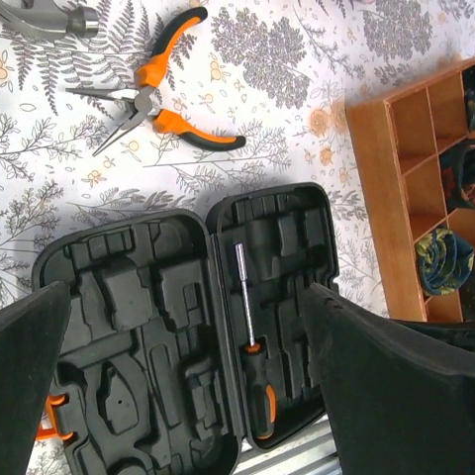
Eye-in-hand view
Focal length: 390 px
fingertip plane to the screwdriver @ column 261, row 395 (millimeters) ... 40
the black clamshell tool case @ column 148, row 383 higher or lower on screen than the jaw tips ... lower
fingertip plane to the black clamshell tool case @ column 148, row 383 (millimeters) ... 35
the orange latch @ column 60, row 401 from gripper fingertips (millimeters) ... 172
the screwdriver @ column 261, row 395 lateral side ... right
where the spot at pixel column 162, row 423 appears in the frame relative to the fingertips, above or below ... below
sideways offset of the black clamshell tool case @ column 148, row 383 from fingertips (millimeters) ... left 35
